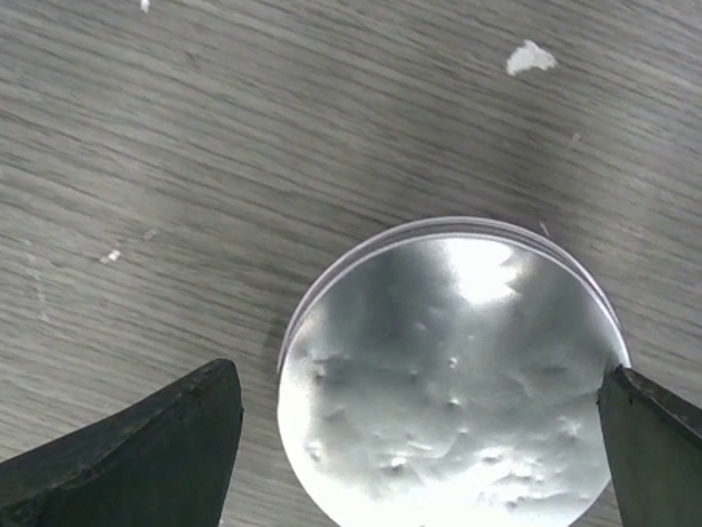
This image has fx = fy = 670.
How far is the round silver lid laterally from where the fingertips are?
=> It comes to 0.7 centimetres to the right.
